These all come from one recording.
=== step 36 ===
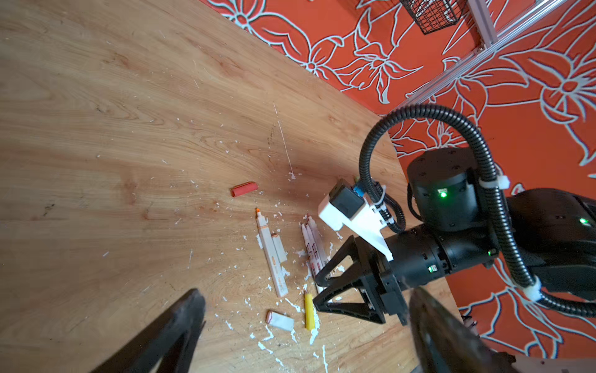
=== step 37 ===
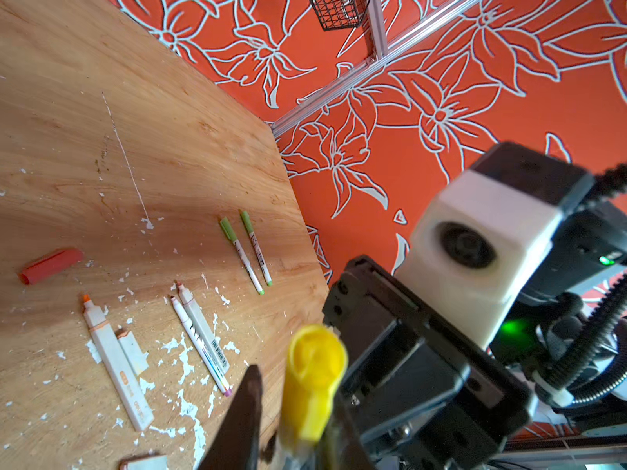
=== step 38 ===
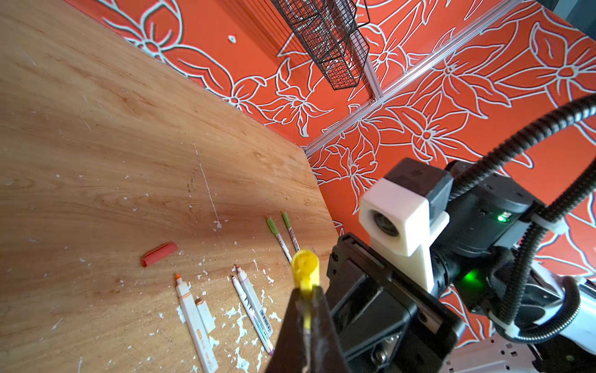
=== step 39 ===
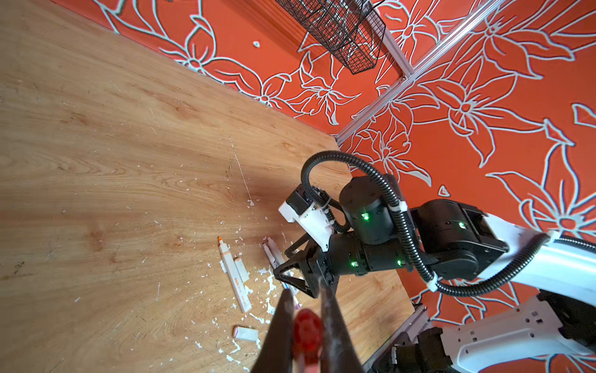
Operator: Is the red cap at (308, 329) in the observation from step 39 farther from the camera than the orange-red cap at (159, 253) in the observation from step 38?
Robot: no
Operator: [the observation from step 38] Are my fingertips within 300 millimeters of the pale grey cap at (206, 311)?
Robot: yes
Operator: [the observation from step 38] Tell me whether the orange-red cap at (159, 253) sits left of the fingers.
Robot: yes
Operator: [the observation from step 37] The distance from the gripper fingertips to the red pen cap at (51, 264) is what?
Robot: 225 millimeters
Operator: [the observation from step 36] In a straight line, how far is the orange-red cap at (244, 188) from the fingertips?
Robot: 241 millimeters
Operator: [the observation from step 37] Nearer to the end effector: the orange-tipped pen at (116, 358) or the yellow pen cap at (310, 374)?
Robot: the yellow pen cap
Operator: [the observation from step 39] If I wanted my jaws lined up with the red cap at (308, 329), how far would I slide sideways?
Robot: right 3 millimeters
